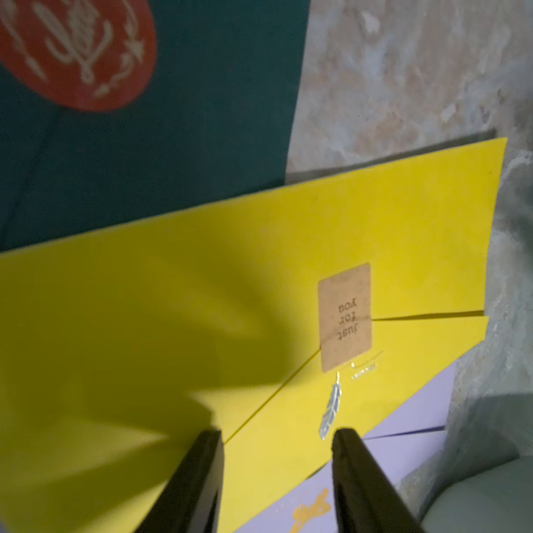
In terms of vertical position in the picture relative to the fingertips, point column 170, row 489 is further down.
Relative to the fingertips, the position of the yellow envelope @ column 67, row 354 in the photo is higher.
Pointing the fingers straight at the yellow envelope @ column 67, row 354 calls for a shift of 0.056 meters to the left and 0.034 meters up.
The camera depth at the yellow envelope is 0.079 meters.
